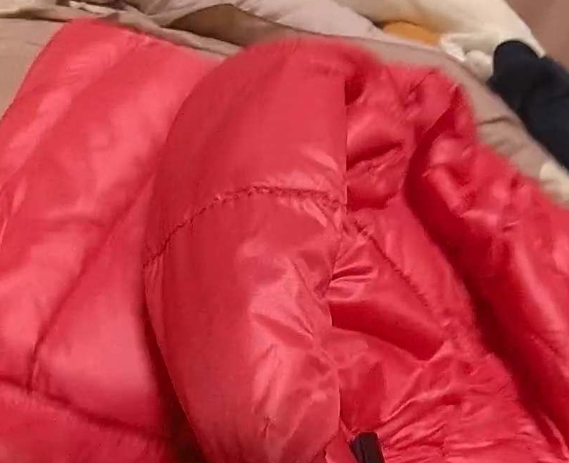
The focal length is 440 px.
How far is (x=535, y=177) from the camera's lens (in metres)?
0.496

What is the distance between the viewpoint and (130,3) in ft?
1.490

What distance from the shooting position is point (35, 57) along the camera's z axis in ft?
1.020

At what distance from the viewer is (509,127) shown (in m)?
0.491

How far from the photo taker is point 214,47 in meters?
0.420

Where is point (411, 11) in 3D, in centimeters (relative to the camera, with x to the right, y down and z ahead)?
(18.0, -35.0, 59.6)

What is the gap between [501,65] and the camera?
521 mm

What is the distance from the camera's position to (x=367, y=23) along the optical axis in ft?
1.510

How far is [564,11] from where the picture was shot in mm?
1007

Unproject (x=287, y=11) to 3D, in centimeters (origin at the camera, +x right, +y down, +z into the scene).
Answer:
(-0.2, -24.5, 43.9)

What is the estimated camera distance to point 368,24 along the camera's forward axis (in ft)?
1.514

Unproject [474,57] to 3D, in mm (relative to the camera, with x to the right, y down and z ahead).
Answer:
(273, -279, 585)
